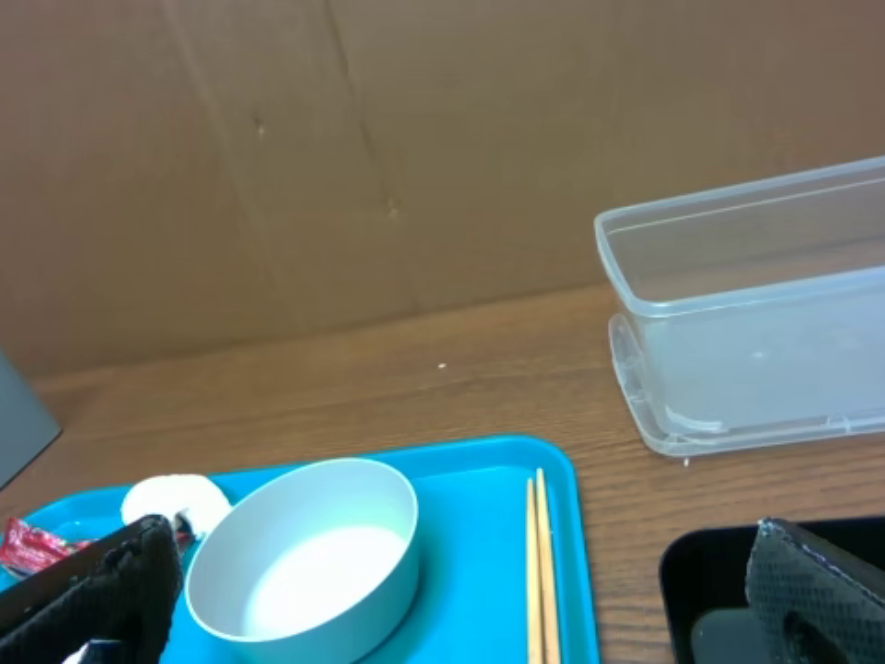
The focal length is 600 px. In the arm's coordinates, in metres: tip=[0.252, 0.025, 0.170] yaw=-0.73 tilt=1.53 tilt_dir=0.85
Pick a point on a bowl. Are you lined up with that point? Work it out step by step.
Bowl: at (301, 583)
Going straight down, the gripper lands: below the image
Error right in the image ≈ -0.137 m
Error up in the image ≈ 0.166 m
Image right, in the arm's axes = (cos(yaw), sin(yaw)) = (cos(-0.73), sin(-0.73)) = (0.745, -0.667)
Image up, in the arm's axes = (-sin(yaw), cos(yaw)) = (0.667, 0.745)
Move = error right * image right + error up * image up = -0.137 * (0.745, -0.667) + 0.166 * (0.667, 0.745) = (0.009, 0.215) m
Goal = tip + move = (0.252, 0.025) + (0.009, 0.215) = (0.261, 0.240) m
Distance to move = sqrt(0.009^2 + 0.215^2) = 0.215 m
Lined up (within 0.02 m)? 0.215 >= 0.02, so no
